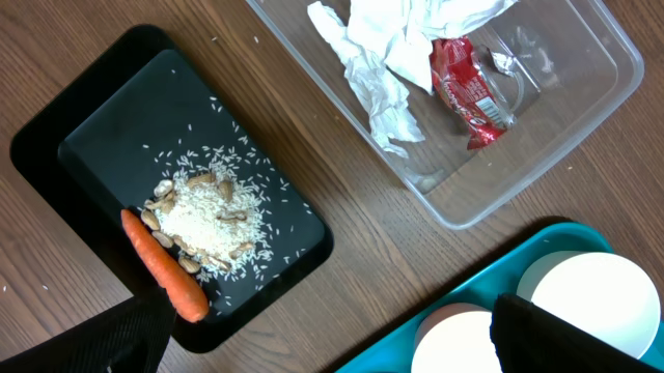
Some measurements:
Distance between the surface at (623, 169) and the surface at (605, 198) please Best guess: 3.4 centimetres.
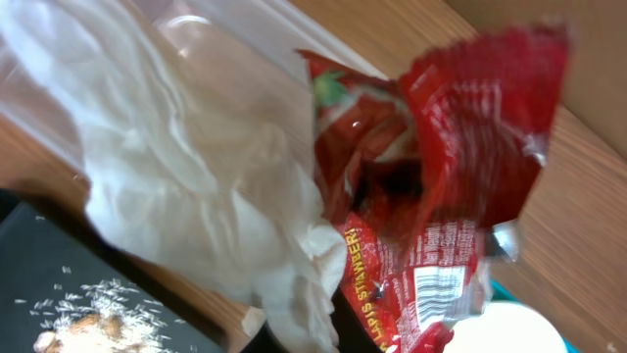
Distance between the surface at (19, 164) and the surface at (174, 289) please Best guess: 19.4 centimetres.
